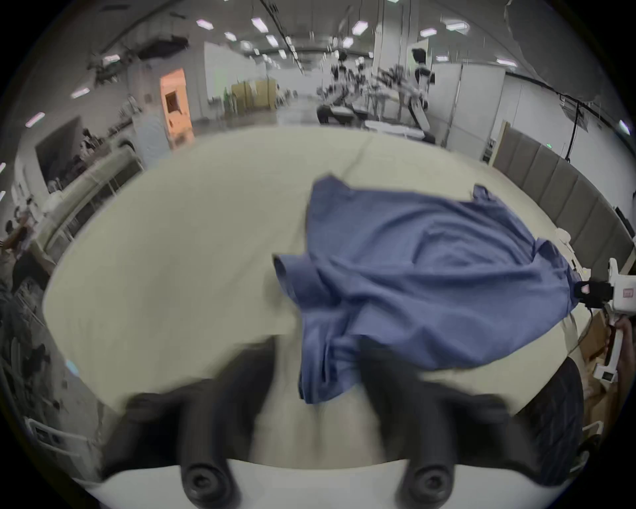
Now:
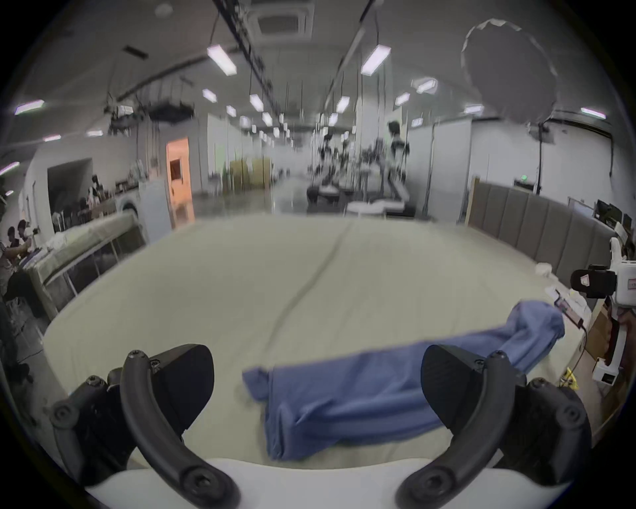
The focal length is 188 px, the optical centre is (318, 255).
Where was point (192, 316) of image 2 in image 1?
[193, 222]
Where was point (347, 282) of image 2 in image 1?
[378, 185]
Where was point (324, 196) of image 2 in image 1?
[336, 116]
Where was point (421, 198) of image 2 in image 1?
[441, 133]
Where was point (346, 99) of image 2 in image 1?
[364, 24]
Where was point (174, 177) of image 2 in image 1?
[171, 109]
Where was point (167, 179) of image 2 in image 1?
[164, 112]
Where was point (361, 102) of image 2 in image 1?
[381, 29]
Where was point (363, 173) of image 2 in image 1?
[380, 97]
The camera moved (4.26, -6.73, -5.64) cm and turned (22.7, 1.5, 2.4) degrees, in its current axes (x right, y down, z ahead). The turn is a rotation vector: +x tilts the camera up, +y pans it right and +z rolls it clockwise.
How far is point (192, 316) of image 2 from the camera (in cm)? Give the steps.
Match in image 1: (193, 222)
Lens distortion: too large to triangulate
Depth by eye ~ 32.7 cm
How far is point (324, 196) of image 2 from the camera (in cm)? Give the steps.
Match in image 1: (336, 116)
Lens distortion: too large to triangulate
Depth by eye ~ 373.8 cm
